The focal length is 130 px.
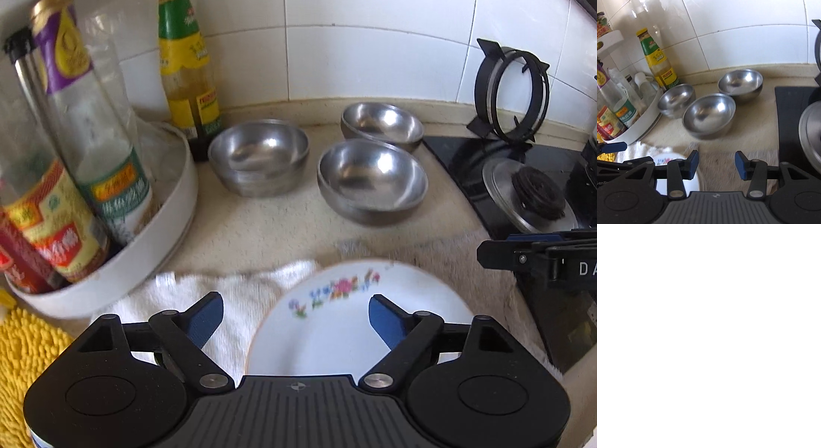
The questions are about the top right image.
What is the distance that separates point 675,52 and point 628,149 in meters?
0.34

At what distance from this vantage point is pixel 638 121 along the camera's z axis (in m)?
0.34

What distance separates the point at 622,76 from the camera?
314mm

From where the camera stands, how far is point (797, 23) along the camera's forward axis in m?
0.24

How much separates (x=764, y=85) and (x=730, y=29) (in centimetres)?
18.7

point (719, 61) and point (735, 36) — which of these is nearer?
point (735, 36)

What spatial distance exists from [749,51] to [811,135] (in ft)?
0.92

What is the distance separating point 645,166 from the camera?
7.9cm

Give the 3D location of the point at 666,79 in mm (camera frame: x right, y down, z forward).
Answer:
(-136, -106, 414)

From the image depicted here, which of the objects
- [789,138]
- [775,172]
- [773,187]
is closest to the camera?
[775,172]

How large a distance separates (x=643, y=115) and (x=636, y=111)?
0.03m

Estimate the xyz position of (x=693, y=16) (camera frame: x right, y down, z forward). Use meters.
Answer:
(-0.047, -0.274, 0.317)

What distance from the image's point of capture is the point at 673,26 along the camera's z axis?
0.35 meters

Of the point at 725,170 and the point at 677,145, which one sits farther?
the point at 677,145

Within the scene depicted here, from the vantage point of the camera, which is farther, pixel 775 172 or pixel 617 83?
pixel 617 83

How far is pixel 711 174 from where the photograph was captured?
22.6 centimetres

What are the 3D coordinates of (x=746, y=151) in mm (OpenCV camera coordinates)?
(70, 73, 239)

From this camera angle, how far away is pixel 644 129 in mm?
360

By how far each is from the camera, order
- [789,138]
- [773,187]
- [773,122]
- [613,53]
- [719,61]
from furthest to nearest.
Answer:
[613,53] > [719,61] > [773,122] > [789,138] > [773,187]

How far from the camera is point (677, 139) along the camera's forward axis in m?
0.32

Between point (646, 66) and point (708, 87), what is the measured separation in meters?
0.28

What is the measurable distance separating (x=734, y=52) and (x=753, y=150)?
0.29m

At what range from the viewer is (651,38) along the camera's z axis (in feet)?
1.13
